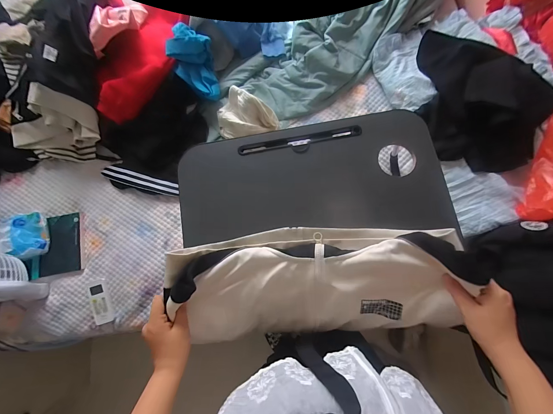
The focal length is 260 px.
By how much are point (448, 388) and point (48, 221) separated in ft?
5.689

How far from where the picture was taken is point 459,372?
3.766ft

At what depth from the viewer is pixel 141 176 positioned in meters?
0.873

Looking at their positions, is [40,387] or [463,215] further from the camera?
[40,387]

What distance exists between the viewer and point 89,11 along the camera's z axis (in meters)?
0.761

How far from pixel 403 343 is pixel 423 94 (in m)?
1.046

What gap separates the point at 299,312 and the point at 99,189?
767 mm

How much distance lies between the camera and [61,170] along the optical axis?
862 millimetres

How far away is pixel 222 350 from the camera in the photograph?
44.08 inches

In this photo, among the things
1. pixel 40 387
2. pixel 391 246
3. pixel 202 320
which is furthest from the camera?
pixel 40 387

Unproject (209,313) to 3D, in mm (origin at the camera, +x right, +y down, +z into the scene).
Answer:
(-123, 197, 475)

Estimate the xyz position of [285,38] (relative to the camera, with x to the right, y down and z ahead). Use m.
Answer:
(0.031, -0.593, 0.906)

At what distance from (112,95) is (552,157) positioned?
51.23 inches

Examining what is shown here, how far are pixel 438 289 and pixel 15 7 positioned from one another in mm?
1610

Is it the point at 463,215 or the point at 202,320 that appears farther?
the point at 463,215

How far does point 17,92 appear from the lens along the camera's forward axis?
79.3cm

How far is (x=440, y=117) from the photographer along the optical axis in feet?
2.552

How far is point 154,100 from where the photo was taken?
0.851 m

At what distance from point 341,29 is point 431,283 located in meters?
0.859

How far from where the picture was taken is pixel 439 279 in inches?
16.17

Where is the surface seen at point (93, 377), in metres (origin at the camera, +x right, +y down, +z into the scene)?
(-1.118, 1.045, 1.574)

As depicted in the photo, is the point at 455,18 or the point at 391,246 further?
the point at 455,18

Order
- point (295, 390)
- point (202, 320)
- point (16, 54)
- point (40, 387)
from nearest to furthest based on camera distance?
point (295, 390) < point (202, 320) < point (16, 54) < point (40, 387)
